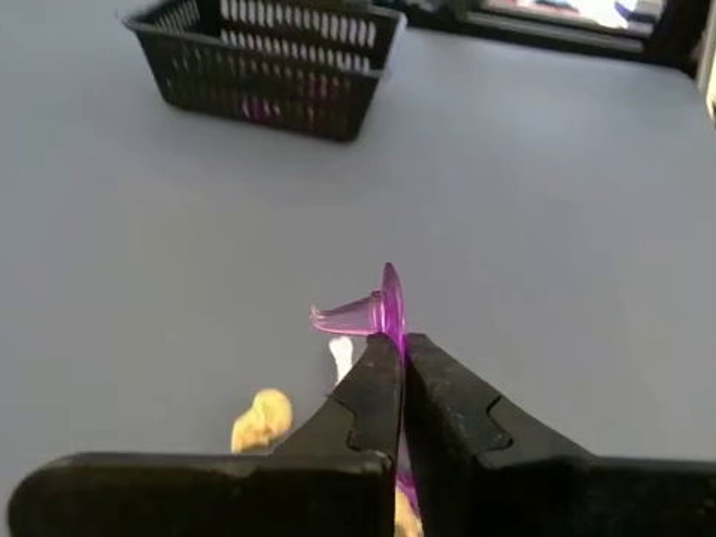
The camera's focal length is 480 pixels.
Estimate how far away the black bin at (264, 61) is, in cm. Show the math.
Physical size ≈ 14.1 cm
Edges: (136, 33), (381, 78)
Size in pixels = √((381 − 136)² + (78 − 33)²) = 249 px
Distance = focal length × physical size / size in pixels = 480 × 14.1 / 249 = 27.2 cm
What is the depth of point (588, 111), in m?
0.384
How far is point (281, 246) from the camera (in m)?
0.234
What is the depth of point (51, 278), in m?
0.203
